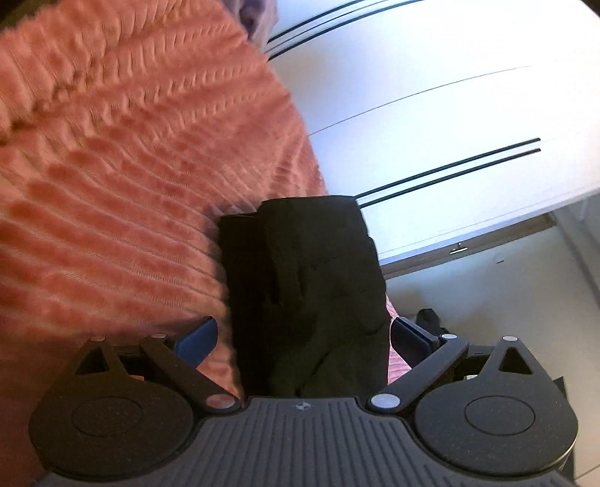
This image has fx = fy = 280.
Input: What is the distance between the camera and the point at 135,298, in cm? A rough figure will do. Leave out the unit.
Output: 10
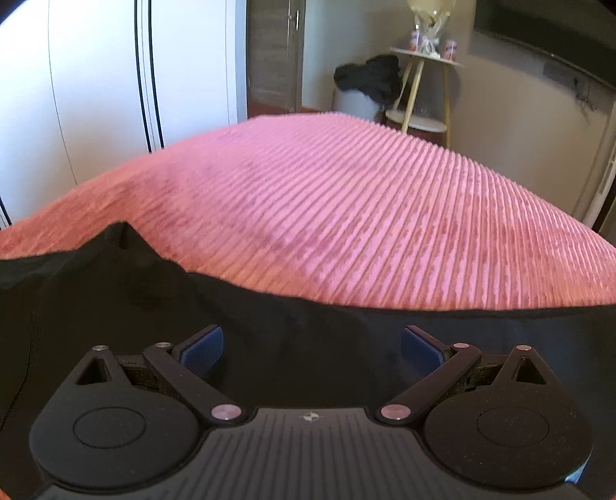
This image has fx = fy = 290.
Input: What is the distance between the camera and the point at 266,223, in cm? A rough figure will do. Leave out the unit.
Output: 30
